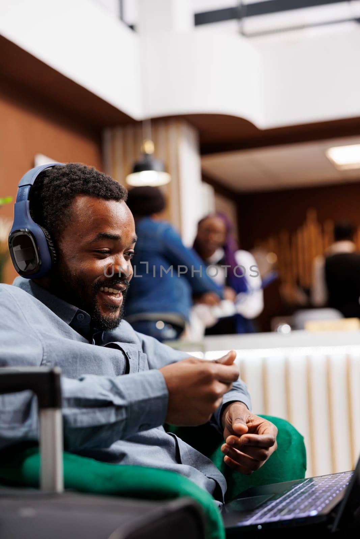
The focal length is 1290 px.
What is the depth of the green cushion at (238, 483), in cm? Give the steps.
Edges: (168, 428), (304, 477)
Physical size: about 27.4 cm
Size in the image = sqrt((304 - 168)^2 + (477 - 428)^2) = 145 px
Depth = focal length * physical size / size in the image = 1290 * 27.4 / 145 = 243.8 cm
